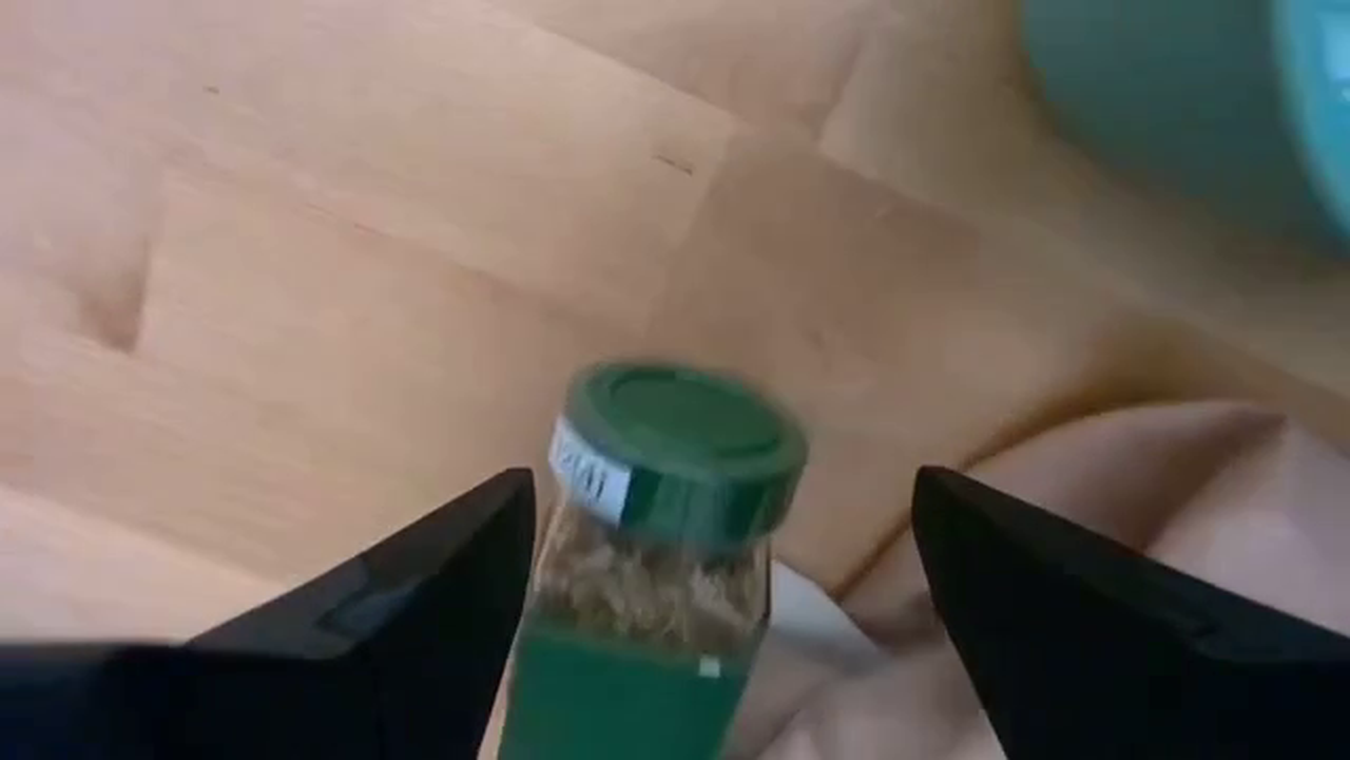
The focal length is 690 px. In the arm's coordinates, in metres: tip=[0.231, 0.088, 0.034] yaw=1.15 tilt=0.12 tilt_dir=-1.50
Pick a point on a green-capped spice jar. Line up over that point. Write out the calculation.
Green-capped spice jar: at (678, 454)
Spot straight below the gripper: (737, 495)
Error right in the picture ~ -0.010 m
Error up in the picture ~ 0.008 m
Picture right, in the arm's axes = (cos(yaw), sin(yaw)) = (cos(1.15), sin(1.15)) = (0.408, 0.913)
Picture up, in the arm's axes = (-sin(yaw), cos(yaw)) = (-0.913, 0.408)
Move = error right * picture right + error up * picture up = -0.010 * (0.408, 0.913) + 0.008 * (-0.913, 0.408) = (-0.011, -0.006) m
Target = tip + move = (0.231, 0.088) + (-0.011, -0.006) = (0.220, 0.082) m
Distance to move = sqrt((-0.011)**2 + (-0.006)**2) = 0.013 m
Lined up before moving (within 0.02 m)? 0.013 < 0.02, so yes
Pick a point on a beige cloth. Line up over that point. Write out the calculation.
Beige cloth: at (1203, 482)
Spot straight below the gripper: (737, 495)
Error right in the picture ~ 0.084 m
Error up in the picture ~ -0.005 m
Picture right, in the arm's axes = (cos(yaw), sin(yaw)) = (cos(1.15), sin(1.15)) = (0.408, 0.913)
Picture up, in the arm's axes = (-sin(yaw), cos(yaw)) = (-0.913, 0.408)
Move = error right * picture right + error up * picture up = 0.084 * (0.408, 0.913) + (-0.005) * (-0.913, 0.408) = (0.039, 0.075) m
Target = tip + move = (0.231, 0.088) + (0.039, 0.075) = (0.270, 0.163) m
Distance to move = sqrt(0.039**2 + 0.075**2) = 0.085 m
Lined up before moving (within 0.02 m)? 0.085 >= 0.02, so no
